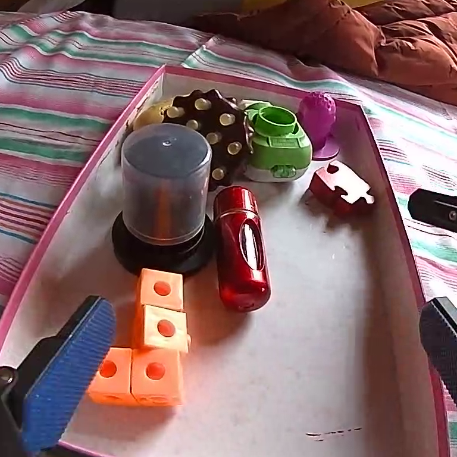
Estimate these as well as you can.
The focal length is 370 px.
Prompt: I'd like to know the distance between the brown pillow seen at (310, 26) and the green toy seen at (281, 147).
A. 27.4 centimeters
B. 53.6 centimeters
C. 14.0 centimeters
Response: A

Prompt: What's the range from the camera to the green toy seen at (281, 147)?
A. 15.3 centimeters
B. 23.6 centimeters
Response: B

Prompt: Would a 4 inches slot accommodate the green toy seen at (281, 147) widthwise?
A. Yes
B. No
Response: A

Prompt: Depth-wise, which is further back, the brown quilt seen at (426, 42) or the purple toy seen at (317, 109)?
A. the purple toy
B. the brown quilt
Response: B

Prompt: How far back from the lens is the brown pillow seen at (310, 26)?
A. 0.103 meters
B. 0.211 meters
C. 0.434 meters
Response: C

